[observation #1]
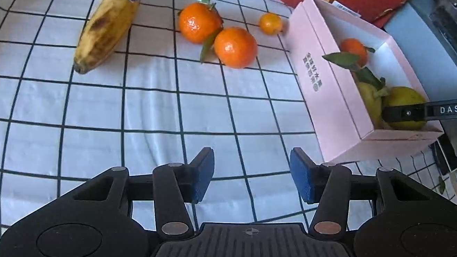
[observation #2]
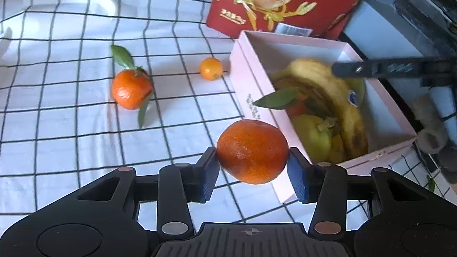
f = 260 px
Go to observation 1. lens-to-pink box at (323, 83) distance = 10 inches
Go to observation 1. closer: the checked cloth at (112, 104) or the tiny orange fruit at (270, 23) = The checked cloth
